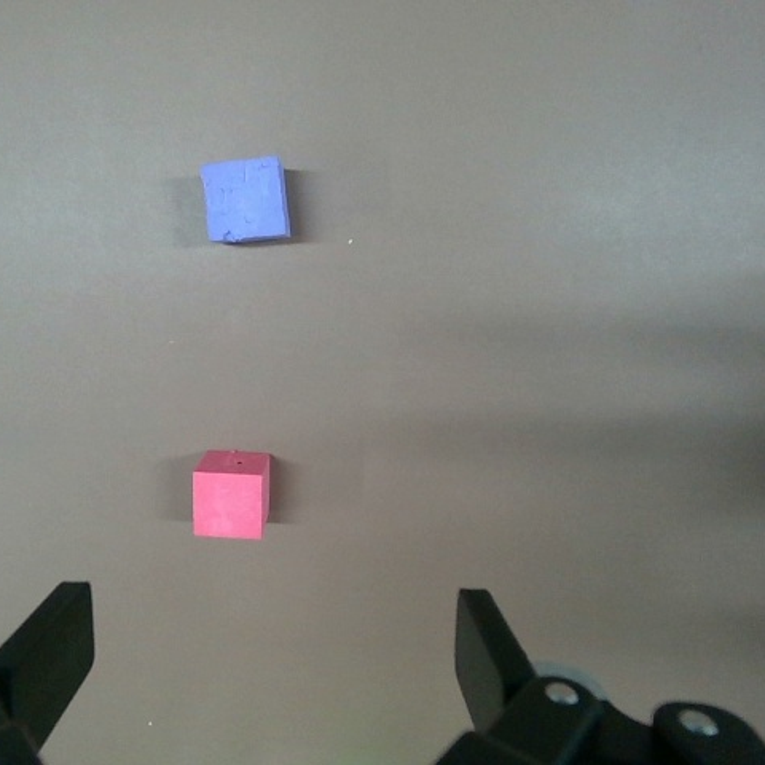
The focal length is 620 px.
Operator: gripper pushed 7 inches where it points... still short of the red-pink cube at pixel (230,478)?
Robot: Yes.
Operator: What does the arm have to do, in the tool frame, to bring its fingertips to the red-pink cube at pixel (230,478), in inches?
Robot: The gripper should go 2.4 inches to the left, 1.8 inches down and 14.1 inches forward.
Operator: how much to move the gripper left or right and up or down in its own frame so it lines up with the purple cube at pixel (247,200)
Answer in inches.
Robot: The in-plane displacement from the gripper axis to the purple cube at pixel (247,200) amounts to 1.6 inches to the left and 7.1 inches up.
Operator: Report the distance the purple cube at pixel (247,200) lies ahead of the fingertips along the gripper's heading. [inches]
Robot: Approximately 13.0 inches.
